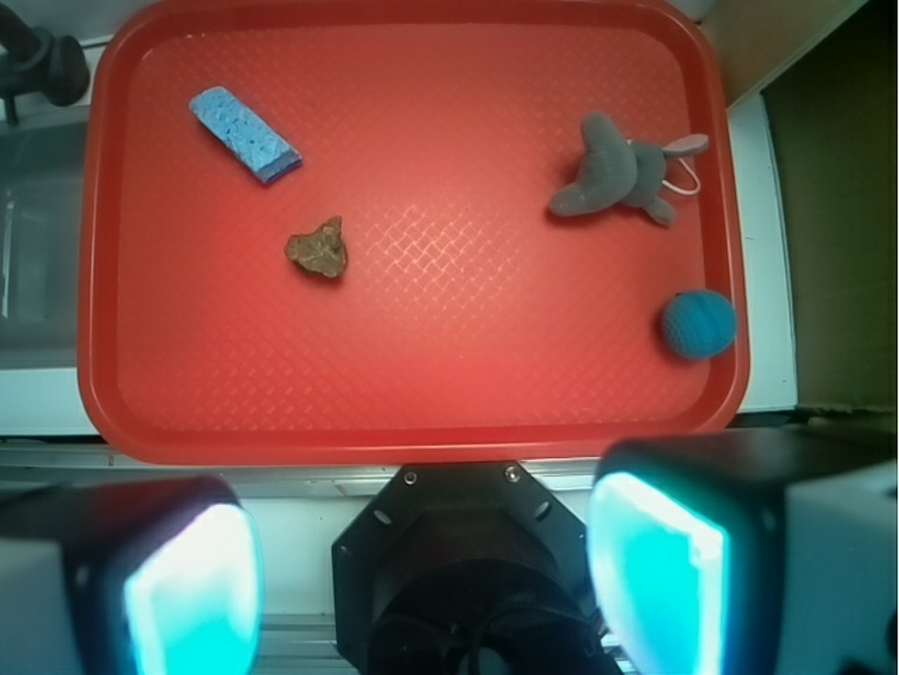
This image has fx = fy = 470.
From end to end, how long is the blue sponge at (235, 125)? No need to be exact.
approx. 7 cm

